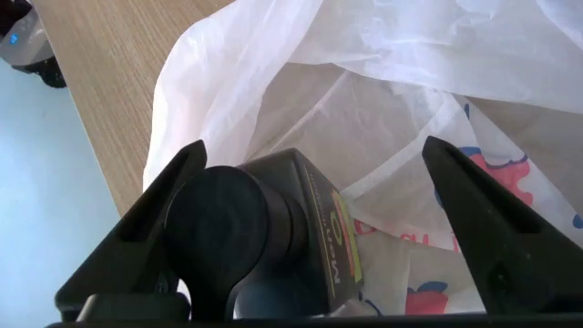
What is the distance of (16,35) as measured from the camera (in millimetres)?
1178

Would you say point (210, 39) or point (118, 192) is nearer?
point (210, 39)

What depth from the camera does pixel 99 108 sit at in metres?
0.291

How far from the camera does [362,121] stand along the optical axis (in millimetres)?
208

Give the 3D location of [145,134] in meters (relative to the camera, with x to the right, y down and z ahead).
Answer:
(-0.131, -0.026, 0.266)

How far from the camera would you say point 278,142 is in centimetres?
22.3

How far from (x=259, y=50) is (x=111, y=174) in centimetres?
17.9

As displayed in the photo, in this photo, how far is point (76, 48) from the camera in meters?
0.326

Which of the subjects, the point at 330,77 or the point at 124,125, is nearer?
the point at 330,77

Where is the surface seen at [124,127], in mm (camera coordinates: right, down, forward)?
(-156, -33, 276)

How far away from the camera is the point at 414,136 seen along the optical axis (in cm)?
19.6

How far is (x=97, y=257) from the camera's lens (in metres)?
0.072

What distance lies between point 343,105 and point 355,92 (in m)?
0.013

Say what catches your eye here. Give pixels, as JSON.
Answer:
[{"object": "black round cap", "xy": [272, 238]}]

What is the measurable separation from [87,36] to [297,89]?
0.862 feet

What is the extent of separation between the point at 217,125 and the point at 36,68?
4.873 feet

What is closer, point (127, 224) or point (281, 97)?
point (127, 224)

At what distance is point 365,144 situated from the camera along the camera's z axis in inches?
8.02
